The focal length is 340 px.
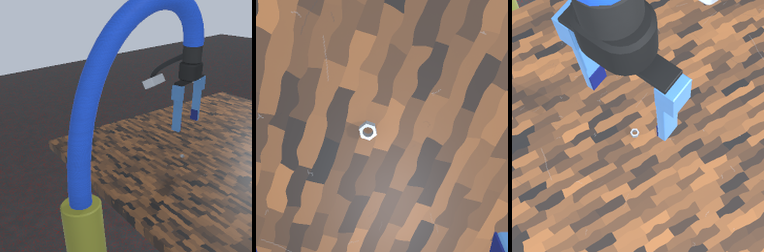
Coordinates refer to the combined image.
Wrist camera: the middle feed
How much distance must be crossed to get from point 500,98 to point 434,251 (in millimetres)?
121

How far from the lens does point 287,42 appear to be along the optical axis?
7.30 inches

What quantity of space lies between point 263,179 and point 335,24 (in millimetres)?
110

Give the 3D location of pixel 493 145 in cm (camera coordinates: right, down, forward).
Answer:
(7.0, 1.3, 21.2)

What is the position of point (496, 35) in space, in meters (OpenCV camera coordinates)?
(0.063, -0.049, 0.186)

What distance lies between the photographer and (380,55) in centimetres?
18.9

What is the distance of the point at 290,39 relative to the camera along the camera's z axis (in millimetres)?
185

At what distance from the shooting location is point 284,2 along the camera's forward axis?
0.582 ft

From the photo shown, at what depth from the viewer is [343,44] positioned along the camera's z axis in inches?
7.33

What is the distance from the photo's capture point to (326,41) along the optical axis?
0.185 meters

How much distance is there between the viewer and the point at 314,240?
0.239 m

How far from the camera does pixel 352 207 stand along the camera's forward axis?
228mm
